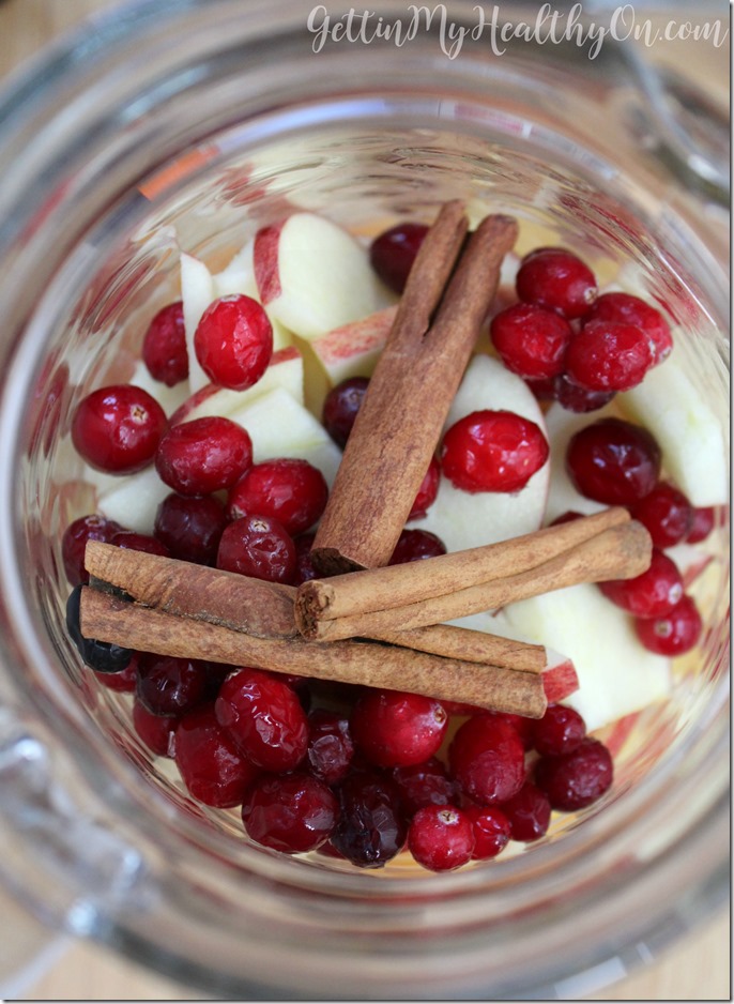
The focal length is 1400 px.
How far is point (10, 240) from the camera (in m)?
0.229
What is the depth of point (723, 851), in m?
0.223
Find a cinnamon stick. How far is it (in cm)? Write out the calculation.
Location: (411, 392)
Opposite edges: (340, 572), (488, 218)
Size in pixels = √((488 − 340)² + (572 − 218)²) = 384 px
Actual size ≈ 7.2 cm
Depth = focal length × actual size / size in pixels = 1400 × 7.2 / 384 = 26.2 cm
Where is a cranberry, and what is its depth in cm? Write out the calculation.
Location: (492, 452)
Opposite edges: (441, 457), (547, 445)
Size in pixels = √((547 − 441)² + (457 − 445)²) = 107 px
Actual size ≈ 2.0 cm
Depth = focal length × actual size / size in pixels = 1400 × 2.0 / 107 = 26.2 cm
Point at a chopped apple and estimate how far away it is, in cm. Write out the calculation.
Location: (489, 505)
Opposite edges: (476, 546), (500, 362)
Size in pixels = √((500 − 476)² + (546 − 362)²) = 186 px
Actual size ≈ 3.6 cm
Depth = focal length × actual size / size in pixels = 1400 × 3.6 / 186 = 27.1 cm
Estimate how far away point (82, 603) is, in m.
0.247
